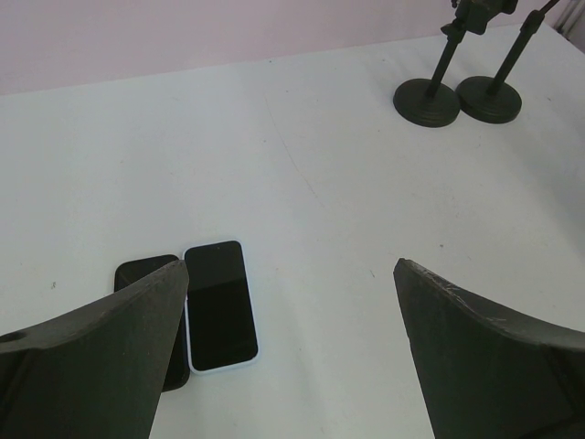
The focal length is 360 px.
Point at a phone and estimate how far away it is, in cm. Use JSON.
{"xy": [222, 343], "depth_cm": 37.8}
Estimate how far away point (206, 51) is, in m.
0.625
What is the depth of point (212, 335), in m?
0.382
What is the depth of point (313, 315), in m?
0.408
